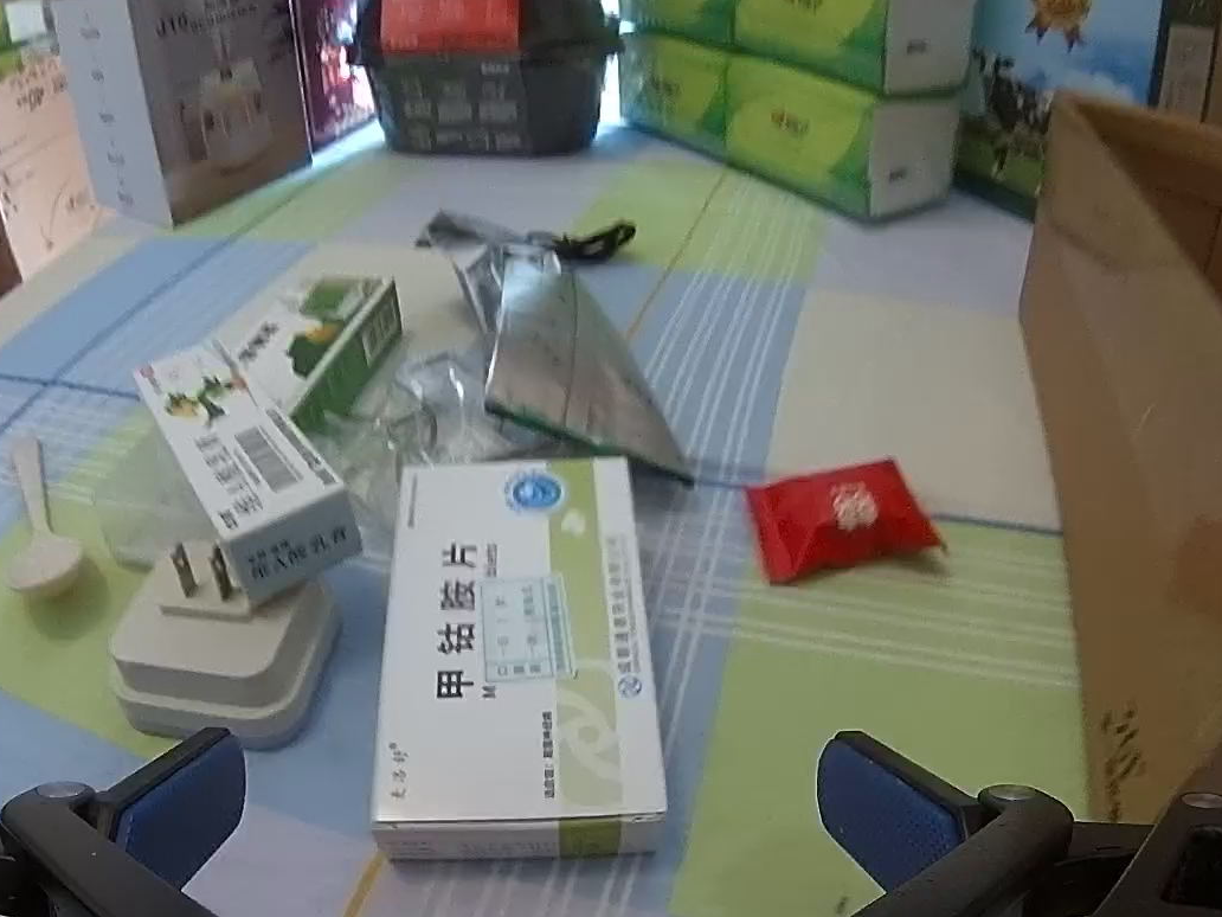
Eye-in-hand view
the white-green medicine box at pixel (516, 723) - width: 71 millimetres.
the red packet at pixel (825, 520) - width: 34 millimetres.
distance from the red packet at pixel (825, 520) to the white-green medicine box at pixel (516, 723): 135 millimetres.
